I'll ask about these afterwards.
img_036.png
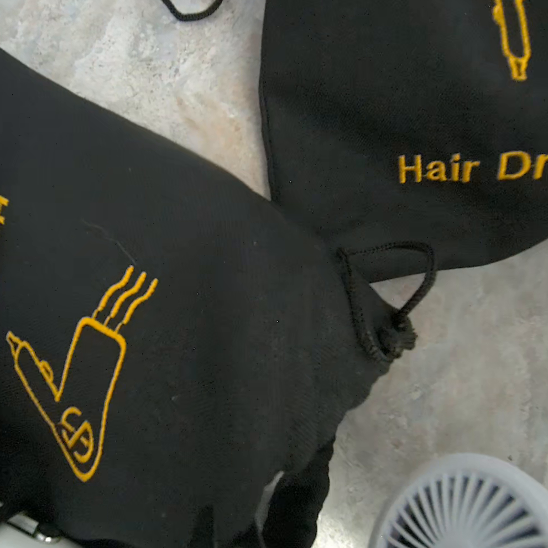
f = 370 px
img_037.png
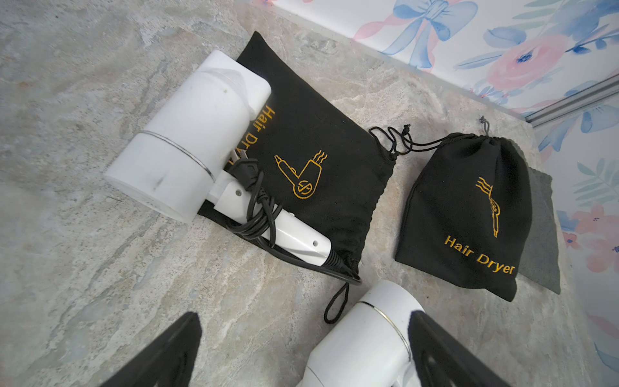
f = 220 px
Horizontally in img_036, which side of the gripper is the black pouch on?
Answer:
right
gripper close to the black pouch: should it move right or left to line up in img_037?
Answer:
right
